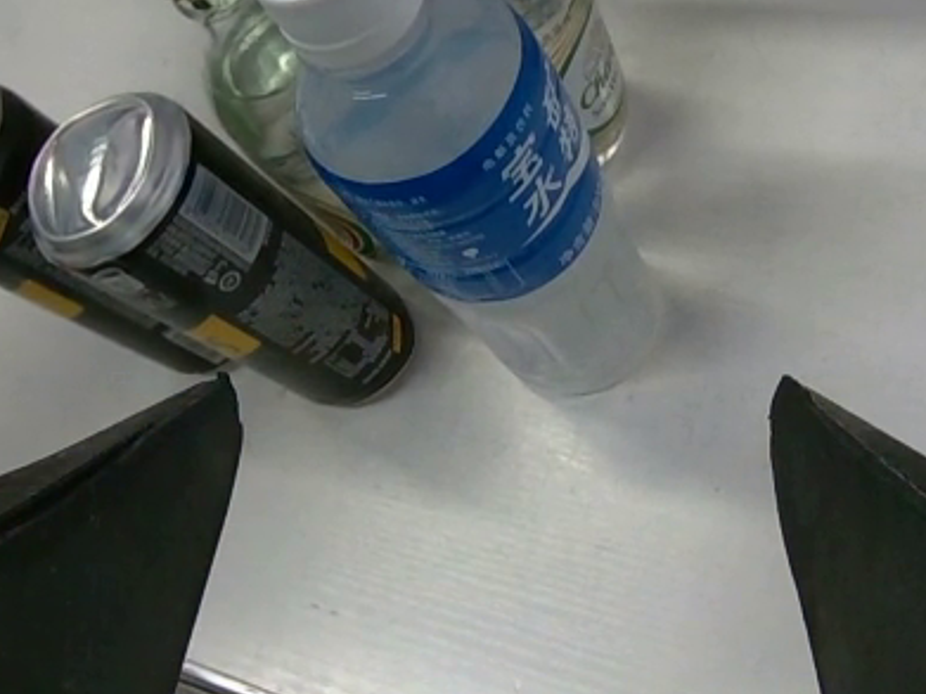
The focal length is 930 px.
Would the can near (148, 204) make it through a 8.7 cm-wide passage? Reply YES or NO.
YES
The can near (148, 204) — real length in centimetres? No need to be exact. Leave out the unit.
15
